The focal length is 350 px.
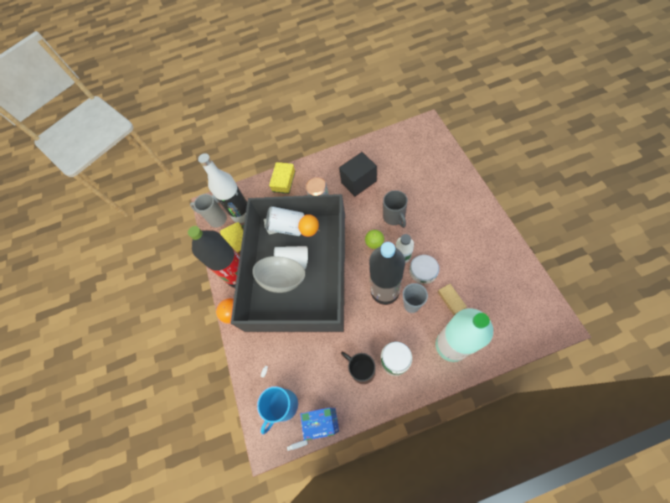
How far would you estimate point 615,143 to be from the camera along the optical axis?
82.95 inches

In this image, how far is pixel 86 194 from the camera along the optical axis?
94.01 inches

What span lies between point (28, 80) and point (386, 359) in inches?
89.33

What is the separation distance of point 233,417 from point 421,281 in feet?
4.063

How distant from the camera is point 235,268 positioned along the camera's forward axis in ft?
3.346

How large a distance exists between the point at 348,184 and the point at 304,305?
0.429 meters

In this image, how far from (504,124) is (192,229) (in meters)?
2.140

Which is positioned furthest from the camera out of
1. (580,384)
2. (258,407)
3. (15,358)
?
(15,358)

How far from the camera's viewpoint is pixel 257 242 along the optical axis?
1173 millimetres

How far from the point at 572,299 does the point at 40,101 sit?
9.804ft

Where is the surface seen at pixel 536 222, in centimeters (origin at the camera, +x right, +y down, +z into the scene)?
(112.1, -16.1, 195.6)

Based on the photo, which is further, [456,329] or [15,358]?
[15,358]

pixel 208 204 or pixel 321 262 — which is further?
pixel 208 204

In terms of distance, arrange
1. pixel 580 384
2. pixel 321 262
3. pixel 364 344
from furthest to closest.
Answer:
1. pixel 580 384
2. pixel 321 262
3. pixel 364 344

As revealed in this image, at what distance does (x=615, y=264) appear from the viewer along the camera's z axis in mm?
1815

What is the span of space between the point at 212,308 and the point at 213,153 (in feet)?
3.617

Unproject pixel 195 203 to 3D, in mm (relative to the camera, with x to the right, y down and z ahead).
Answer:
(-454, -157, 1144)

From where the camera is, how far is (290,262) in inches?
40.96

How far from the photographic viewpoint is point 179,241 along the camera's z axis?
215.5cm

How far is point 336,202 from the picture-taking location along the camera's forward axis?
1.114 m

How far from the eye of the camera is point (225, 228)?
3.856 feet

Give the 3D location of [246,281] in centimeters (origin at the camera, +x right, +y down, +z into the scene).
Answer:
(-26.7, 9.0, 106.3)
